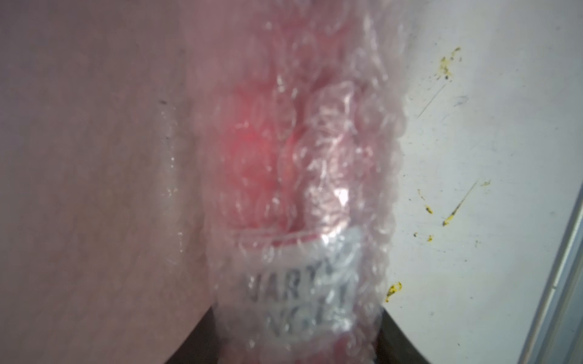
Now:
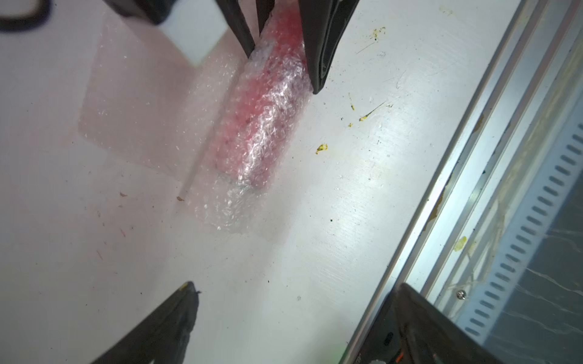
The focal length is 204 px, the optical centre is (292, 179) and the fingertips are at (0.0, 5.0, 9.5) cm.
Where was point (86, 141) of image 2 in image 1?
out of view
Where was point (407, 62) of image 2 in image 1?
[506, 98]
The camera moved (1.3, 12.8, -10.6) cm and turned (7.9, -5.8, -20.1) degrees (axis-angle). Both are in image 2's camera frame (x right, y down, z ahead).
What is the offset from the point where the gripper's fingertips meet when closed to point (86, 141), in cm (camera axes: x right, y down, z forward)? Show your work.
Same point in image 1: out of view, so can't triangulate
Estimated depth ≈ 21.6 cm
Right of the camera ≈ -21.8 cm
Down from the camera ≈ -3.7 cm
From the fingertips = (right, down, depth) − fingertips = (-21.8, -3.7, 21.6) − (0.0, 5.0, 9.5) = (-21.8, -8.7, 12.1) cm
If I closed now, would that point be between the fingertips? no
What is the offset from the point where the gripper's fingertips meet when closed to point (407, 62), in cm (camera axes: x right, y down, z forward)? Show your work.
Same point in image 1: (506, 98)
Lens distortion: small
With the camera's turn undone = (506, 98) rotated by (-7.9, 5.8, 20.1) degrees = (561, 209)
Parallax in x = 561 − 407 = 154 px
Pixels from centre = 561 − 292 = 269 px
Depth = (focal length × move right − pixels from centre × move ahead) ÷ parallax = (204 × 1.3 − 269 × (-10.6)) ÷ 154 = (265.2 − (-2851.4)) ÷ 154 = 3116.6 ÷ 154 = 20.2 cm
Right of the camera ≈ 11.4 cm
Down from the camera ≈ -10.8 cm
From the fingertips = (right, down, depth) − fingertips = (11.4, -10.8, 20.2) − (0.0, 5.0, 9.5) = (11.4, -15.8, 10.7) cm
If I closed now, would that point be between the fingertips? no
